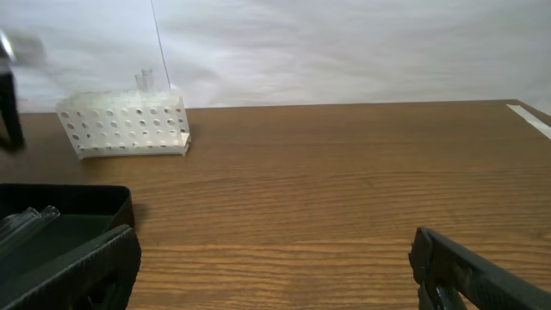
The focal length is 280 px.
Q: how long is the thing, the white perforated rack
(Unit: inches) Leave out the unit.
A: 7.5
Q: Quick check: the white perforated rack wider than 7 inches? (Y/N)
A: N
